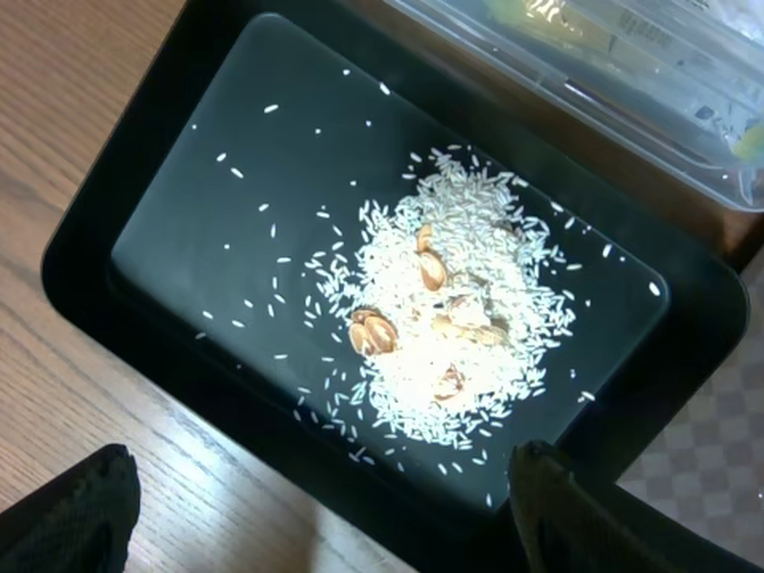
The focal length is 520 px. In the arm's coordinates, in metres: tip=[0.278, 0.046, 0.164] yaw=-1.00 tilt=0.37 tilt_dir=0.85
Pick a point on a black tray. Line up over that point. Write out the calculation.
Black tray: at (140, 268)
Going straight down, the gripper lands at: (352, 320)
Gap right in the picture ≈ -0.115 m
Gap up in the picture ≈ 0.024 m
Picture right, in the arm's axes = (cos(yaw), sin(yaw)) = (cos(-1.00), sin(-1.00)) = (0.540, -0.841)
Picture up, in the arm's axes = (-sin(yaw), cos(yaw)) = (0.841, 0.540)
Move = gap right × picture right + gap up × picture up = -0.115 × (0.540, -0.841) + 0.024 × (0.841, 0.540) = (-0.042, 0.110) m
Goal = tip + move = (0.278, 0.046) + (-0.042, 0.110) = (0.236, 0.156) m
Distance to move = √((-0.042)² + 0.110²) = 0.118 m
Lined up before the move (within 0.02 m)? 0.118 ≥ 0.02, so no
